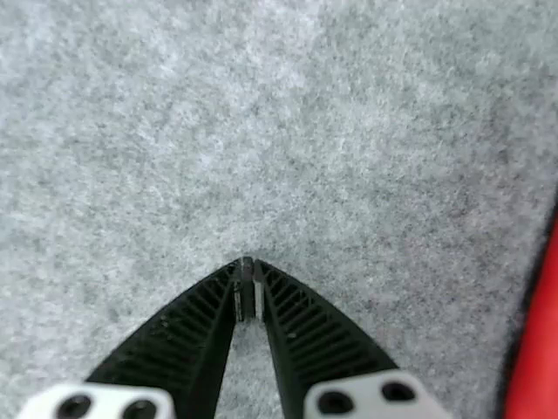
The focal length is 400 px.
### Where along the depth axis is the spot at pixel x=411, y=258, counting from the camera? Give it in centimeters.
Approx. 11.9 centimeters.

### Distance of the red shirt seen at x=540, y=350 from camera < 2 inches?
Nope.

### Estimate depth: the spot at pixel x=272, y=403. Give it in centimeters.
Approx. 12.1 centimeters.

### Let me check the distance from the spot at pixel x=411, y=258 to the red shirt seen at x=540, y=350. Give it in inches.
Approx. 1.6 inches.

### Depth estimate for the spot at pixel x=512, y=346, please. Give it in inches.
Approx. 4.8 inches.

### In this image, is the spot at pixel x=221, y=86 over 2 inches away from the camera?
Yep.

